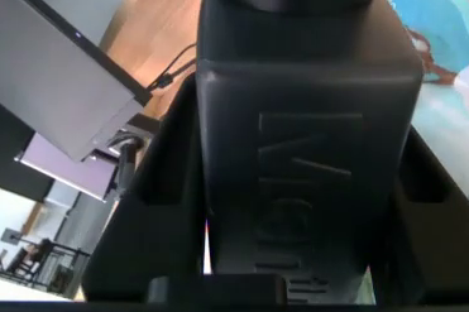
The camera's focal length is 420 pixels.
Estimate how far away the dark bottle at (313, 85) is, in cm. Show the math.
Physical size ≈ 3.4 cm
Endpoints: (197, 85), (419, 85)
Apparent size = 419 − 197 = 222 px
Depth = focal length × physical size / apparent size = 420 × 3.4 / 222 = 6.4 cm
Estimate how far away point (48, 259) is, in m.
3.522
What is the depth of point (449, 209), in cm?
7.9
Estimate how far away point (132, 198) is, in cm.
7.8
